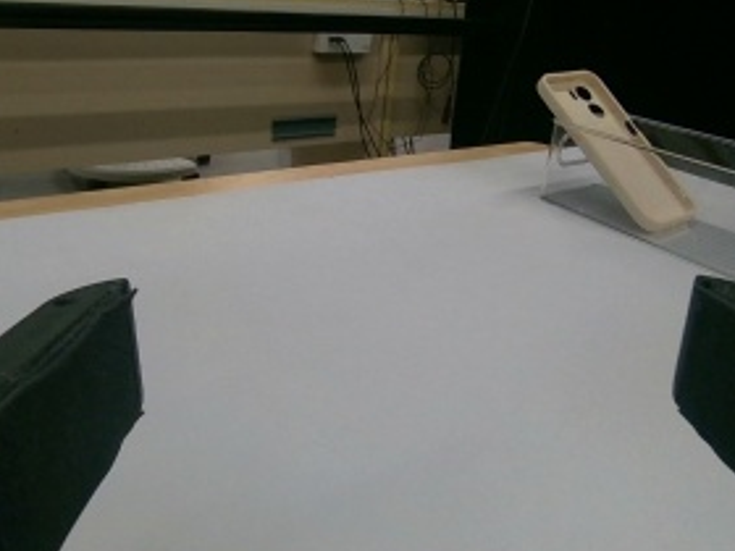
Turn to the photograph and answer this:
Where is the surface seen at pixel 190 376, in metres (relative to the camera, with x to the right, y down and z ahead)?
(-0.083, 0.047, 0.263)

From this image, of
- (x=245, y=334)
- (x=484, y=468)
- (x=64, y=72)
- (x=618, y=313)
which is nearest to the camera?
(x=484, y=468)

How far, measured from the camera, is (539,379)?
11.19 inches

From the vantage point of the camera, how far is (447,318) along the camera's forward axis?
0.329 meters

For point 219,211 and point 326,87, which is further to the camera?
point 326,87

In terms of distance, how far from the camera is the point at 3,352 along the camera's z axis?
6.6 centimetres

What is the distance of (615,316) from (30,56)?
1.346m

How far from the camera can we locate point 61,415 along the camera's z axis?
0.223 feet

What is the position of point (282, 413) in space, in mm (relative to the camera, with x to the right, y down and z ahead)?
(-37, 60, 246)

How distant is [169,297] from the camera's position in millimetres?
322

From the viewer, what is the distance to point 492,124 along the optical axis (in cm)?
160.1

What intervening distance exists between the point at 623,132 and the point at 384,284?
0.309 m

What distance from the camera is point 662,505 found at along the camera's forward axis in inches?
8.68

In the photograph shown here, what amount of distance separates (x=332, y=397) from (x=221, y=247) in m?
0.169

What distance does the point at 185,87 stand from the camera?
1.426m

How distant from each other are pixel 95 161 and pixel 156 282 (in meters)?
1.234

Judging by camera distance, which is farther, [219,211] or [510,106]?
[510,106]
